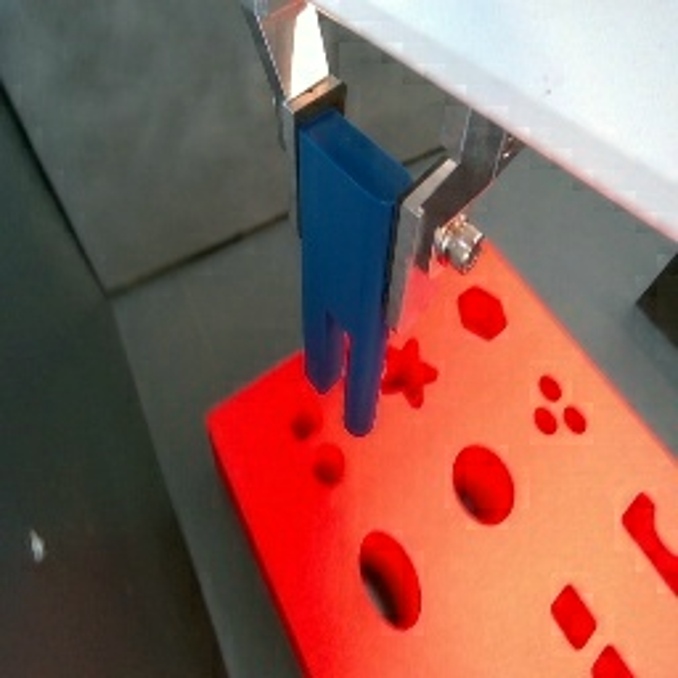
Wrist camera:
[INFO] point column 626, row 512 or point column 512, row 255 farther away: Point column 512, row 255
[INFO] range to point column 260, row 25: 11.8 centimetres
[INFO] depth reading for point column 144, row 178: 31.8 centimetres
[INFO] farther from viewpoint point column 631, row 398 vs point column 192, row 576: Point column 631, row 398
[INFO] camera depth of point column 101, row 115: 29.9 centimetres
